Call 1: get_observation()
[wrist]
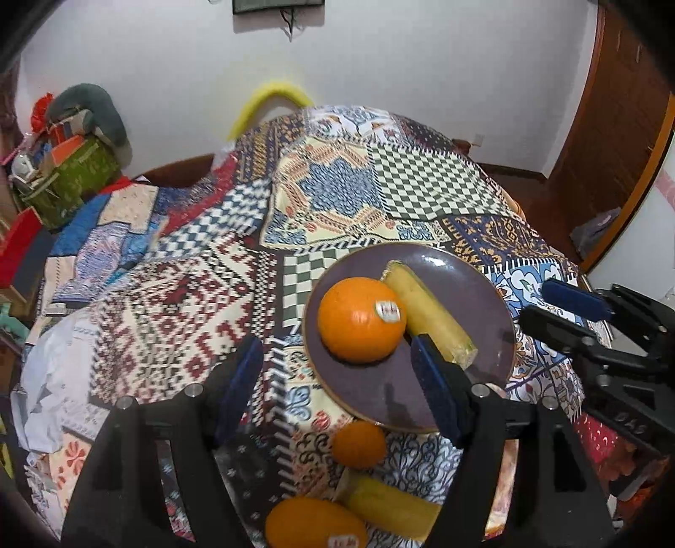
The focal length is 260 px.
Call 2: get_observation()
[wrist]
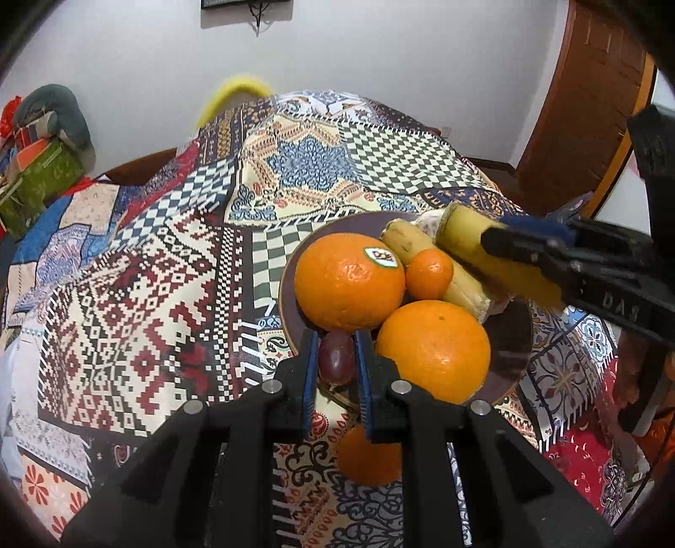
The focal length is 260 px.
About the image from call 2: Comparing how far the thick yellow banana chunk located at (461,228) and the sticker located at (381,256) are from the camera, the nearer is the sticker.
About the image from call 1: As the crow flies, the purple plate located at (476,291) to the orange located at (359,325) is 14.3 cm.
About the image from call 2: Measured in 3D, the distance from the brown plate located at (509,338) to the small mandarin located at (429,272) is 9.1 cm.
